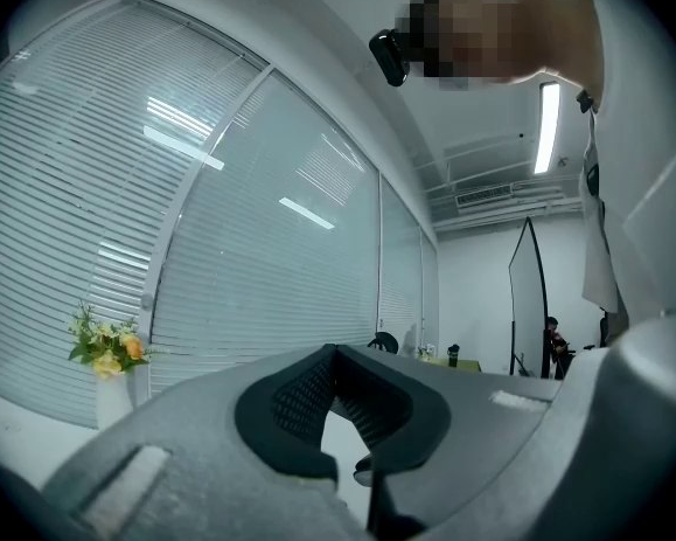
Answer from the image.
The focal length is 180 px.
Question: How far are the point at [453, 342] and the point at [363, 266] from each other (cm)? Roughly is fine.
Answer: Straight line: 243 centimeters.

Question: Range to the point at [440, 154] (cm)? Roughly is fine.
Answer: About 201 centimeters from the camera.

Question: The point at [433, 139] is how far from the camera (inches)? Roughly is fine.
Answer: The camera is 71 inches from the point at [433, 139].

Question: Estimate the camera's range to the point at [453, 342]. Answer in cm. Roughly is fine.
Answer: The point at [453, 342] sits about 239 centimeters away.

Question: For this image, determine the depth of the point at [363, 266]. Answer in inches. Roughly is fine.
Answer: 41 inches.

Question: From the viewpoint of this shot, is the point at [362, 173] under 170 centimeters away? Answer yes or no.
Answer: Yes.

